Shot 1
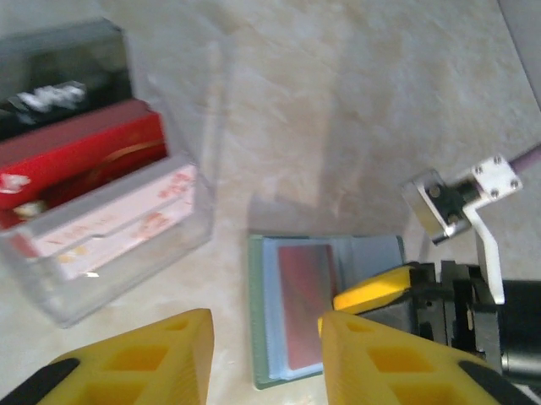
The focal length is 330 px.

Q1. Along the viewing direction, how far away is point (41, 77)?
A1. 15.0 cm

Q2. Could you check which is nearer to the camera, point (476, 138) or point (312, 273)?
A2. point (312, 273)

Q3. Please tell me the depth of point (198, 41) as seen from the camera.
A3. 27.3 cm

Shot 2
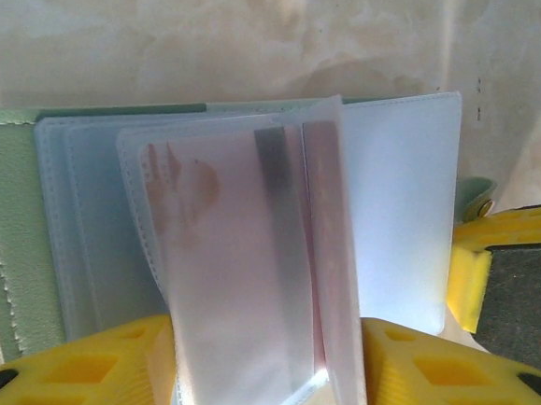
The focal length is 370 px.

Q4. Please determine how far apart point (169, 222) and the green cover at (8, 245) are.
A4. 4.0 cm

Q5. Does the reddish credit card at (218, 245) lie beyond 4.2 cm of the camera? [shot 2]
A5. yes

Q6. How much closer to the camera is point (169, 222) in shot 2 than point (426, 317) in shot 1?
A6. 8.4 cm

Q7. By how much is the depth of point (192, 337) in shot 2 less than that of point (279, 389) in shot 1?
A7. 13.7 cm

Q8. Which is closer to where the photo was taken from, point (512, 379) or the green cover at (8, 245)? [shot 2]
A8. point (512, 379)

